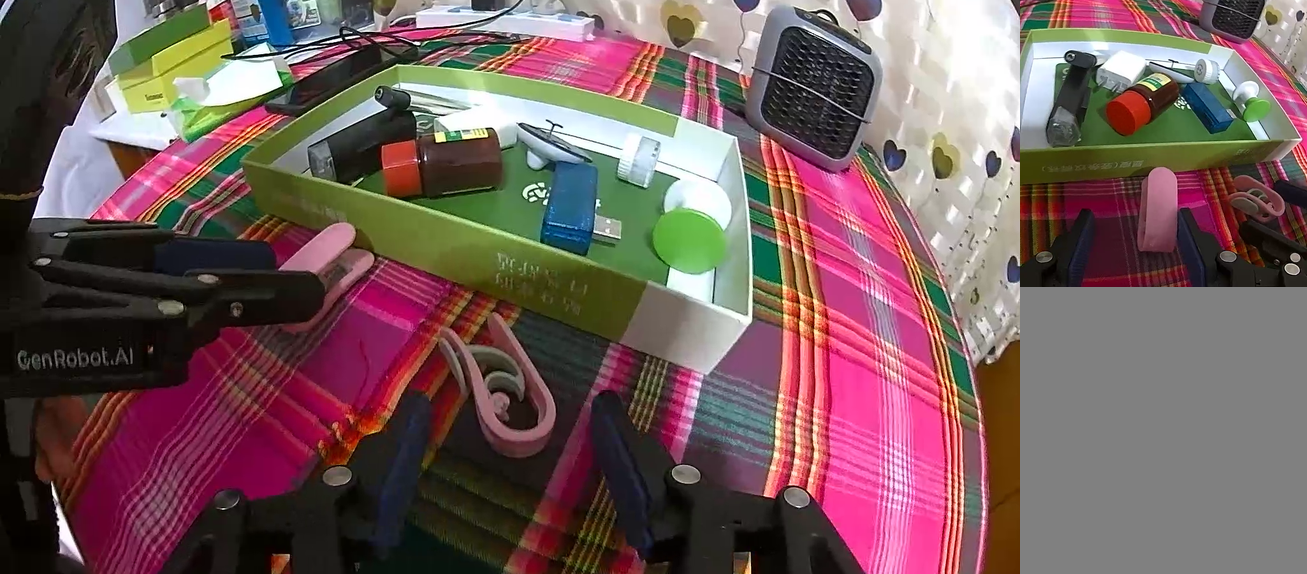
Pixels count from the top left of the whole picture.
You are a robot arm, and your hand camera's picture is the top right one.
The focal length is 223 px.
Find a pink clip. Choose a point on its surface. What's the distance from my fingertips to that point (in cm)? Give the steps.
Where the fingertips would meet: at (1132, 214), depth ≈ 13.1 cm
Pink clip: at (1157, 211), depth ≈ 11.5 cm
Ahead = object depth - fingertip depth = 11.5 - 13.1 = -1.6 cm
Right of the fingertips ≈ 1.3 cm
Down from the fingertips ≈ -0.6 cm
Distance = sqrt(ahead^2 + right^2 + down^2) = sqrt((-1.6)^2 + 1.3^2 + (-0.6)^2) = 2.1 cm
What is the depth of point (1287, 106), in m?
0.27
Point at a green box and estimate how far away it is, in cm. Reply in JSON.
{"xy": [1145, 164], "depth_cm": 13.4}
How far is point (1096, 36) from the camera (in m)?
0.19
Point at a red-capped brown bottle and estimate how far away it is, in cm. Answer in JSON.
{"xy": [1141, 102], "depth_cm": 14.5}
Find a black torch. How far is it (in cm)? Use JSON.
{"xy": [1071, 99], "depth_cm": 13.6}
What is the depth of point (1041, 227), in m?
0.12
